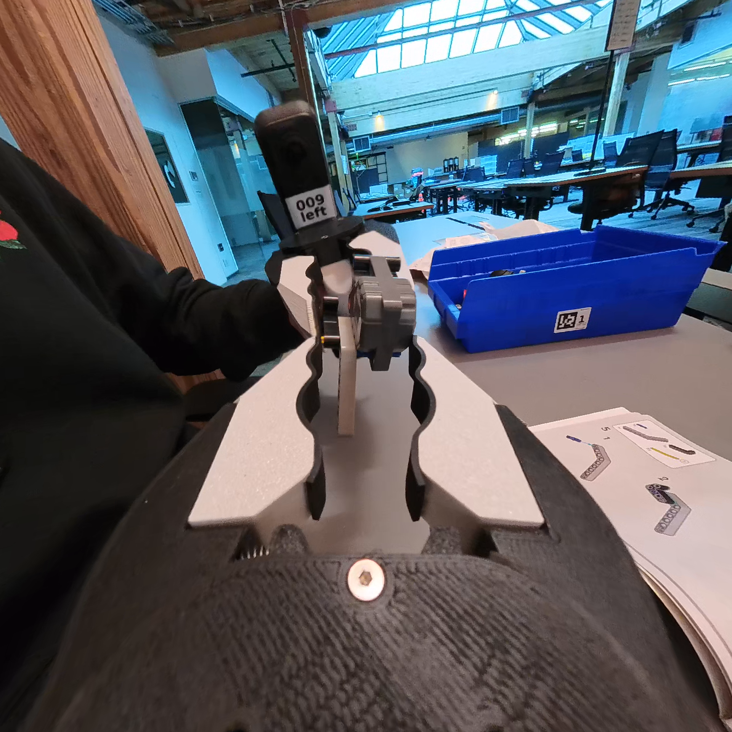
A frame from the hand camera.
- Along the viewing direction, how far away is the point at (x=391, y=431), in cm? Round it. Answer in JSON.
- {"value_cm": 31}
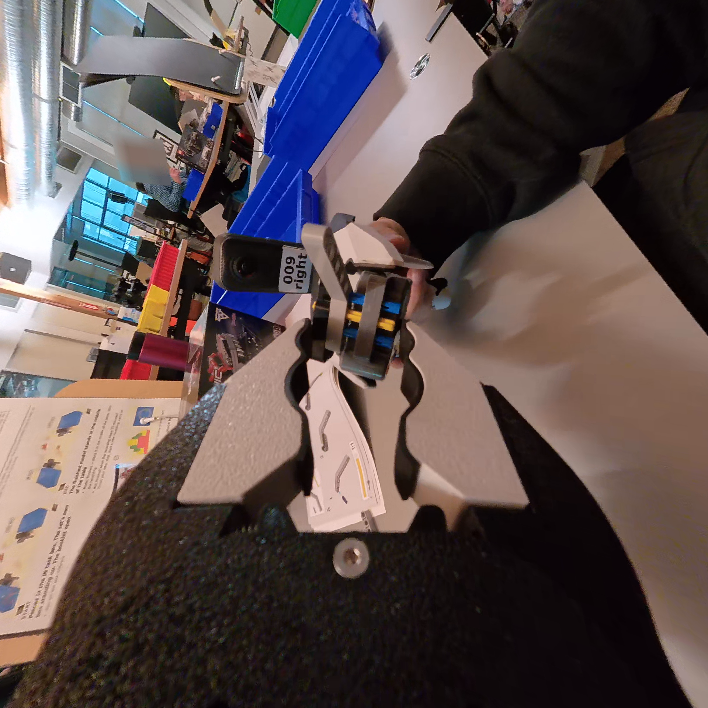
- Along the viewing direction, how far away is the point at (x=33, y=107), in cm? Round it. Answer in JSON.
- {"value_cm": 464}
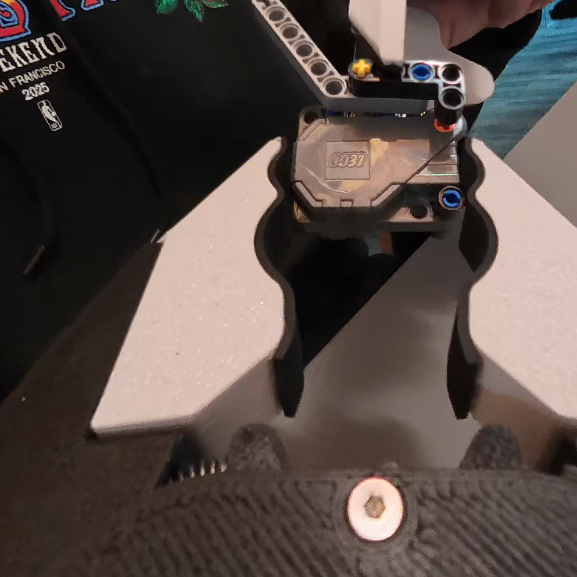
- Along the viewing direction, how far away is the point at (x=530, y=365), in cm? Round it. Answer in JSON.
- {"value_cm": 7}
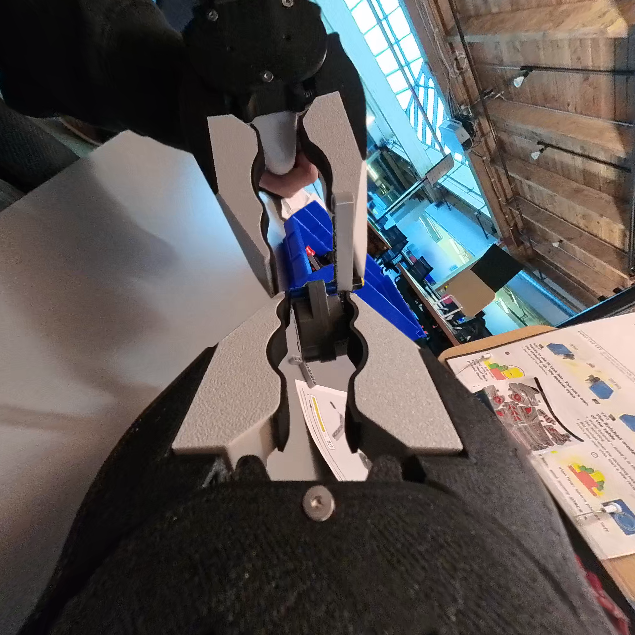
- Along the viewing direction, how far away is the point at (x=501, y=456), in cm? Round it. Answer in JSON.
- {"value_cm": 6}
